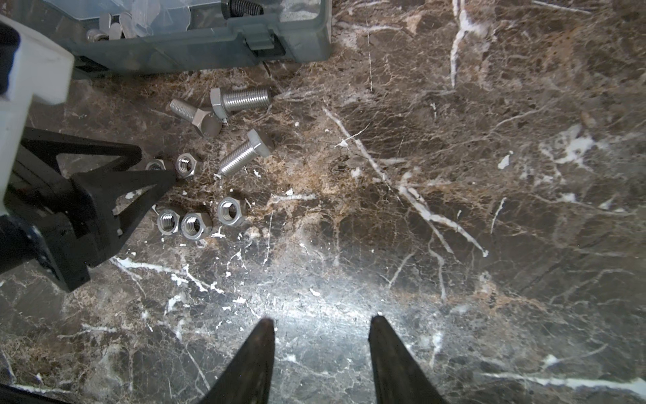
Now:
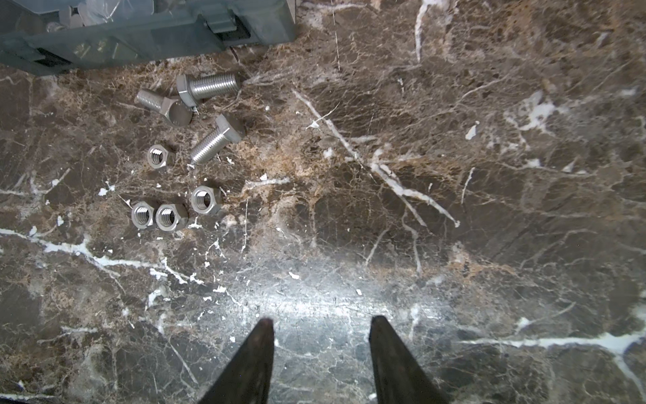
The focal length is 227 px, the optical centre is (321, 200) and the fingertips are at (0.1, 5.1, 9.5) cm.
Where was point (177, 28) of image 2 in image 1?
[216, 43]
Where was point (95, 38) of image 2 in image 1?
[135, 49]
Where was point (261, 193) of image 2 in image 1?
[286, 208]
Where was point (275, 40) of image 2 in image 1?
[309, 58]
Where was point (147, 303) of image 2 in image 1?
[166, 308]
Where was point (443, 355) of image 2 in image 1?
[464, 385]
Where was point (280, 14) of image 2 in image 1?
[318, 36]
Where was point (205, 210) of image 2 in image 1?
[230, 222]
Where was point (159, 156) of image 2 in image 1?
[188, 164]
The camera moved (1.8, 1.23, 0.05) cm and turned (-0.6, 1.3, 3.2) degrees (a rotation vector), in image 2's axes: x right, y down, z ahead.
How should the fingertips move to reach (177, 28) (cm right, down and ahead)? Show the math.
In image 1: (216, 43)
Lens distortion: small
Without the rotation = (216, 43) rotated by (0.6, -1.3, -3.2) degrees = (200, 44)
Shift in x = 200 - 177 = 23 px
Pixels from centre = 200 - 321 = -121 px
Depth = (focal length · move right - pixels from centre · move ahead) / shift = (227 · 1.8 - (-121) · 0.05) / 23 = (408.6 - (-6.05)) / 23 = 414.65 / 23 = 18.0 cm
Right of the camera ≈ -11.5 cm
Down from the camera ≈ -12.8 cm
From the fingertips = (right, down, depth) - fingertips = (-11.5, -12.8, 18.0) - (0.1, 5.1, 9.5) = (-11.6, -17.9, 8.5) cm
Would closing now pinch that exact spot? no
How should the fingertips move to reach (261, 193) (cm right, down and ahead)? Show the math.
In image 1: (286, 208)
Lens distortion: small
Without the rotation = (286, 208) rotated by (0.6, -1.3, -3.2) degrees = (281, 208)
Shift in x = 281 - 261 = 20 px
Pixels from centre = 281 - 321 = -40 px
Depth = (focal length · move right - pixels from centre · move ahead) / shift = (227 · 1.8 - (-40) · 0.05) / 20 = (408.6 - (-2)) / 20 = 410.6 / 20 = 20.5 cm
Right of the camera = (x - centre x) · depth / focal length = (261 - 321) · 20.5 / 227 = -5.4 cm
Down from the camera = (y - centre y) · depth / focal length = (193 - 200) · 20.5 / 227 = -0.6 cm
From the fingertips = (right, down, depth) - fingertips = (-5.4, -0.6, 20.5) - (0.1, 5.1, 9.5) = (-5.5, -5.7, 11.0) cm
Would closing now pinch that exact spot? no
